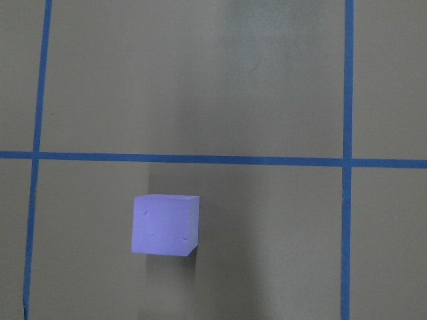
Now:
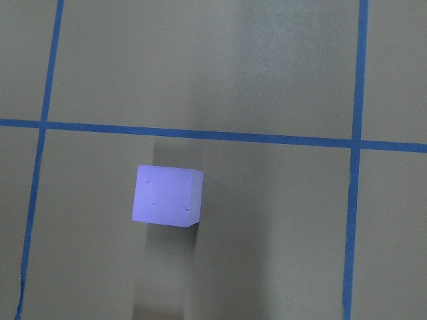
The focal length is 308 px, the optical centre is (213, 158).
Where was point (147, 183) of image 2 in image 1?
[145, 214]
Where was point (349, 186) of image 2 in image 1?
[342, 203]
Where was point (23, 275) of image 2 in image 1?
[25, 306]
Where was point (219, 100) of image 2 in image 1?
[210, 124]
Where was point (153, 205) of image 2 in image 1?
[151, 236]
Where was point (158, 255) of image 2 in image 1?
[159, 280]
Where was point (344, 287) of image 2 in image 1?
[342, 302]
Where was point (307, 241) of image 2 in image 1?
[304, 259]
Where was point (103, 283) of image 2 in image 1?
[106, 310]
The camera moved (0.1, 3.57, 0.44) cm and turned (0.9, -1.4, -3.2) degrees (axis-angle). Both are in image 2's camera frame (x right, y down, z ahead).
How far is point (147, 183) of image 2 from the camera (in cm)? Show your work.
In image 1: (145, 214)
Lens distortion: small
With the camera's turn undone = (145, 214) rotated by (-0.9, 1.4, 3.2) degrees = (150, 215)
Parallax in y = 215 - 183 = 32 px
Pixels from centre = 215 - 158 = 57 px
Depth = (focal length * move down - pixels from centre * move ahead) / parallax = (308 * 3.57 - 57 * 0.44) / 32 = (1099.56 - 25.08) / 32 = 1074.48 / 32 = 33.6 cm
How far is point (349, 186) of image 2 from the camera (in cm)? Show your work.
In image 1: (342, 203)
Lens distortion: small
With the camera's turn undone = (342, 203) rotated by (-0.9, 1.4, 3.2) degrees = (348, 216)
Parallax in y = 216 - 186 = 30 px
Pixels from centre = 216 - 158 = 58 px
Depth = (focal length * move down - pixels from centre * move ahead) / parallax = (308 * 3.57 - 58 * 0.44) / 30 = (1099.56 - 25.52) / 30 = 1074.04 / 30 = 35.8 cm
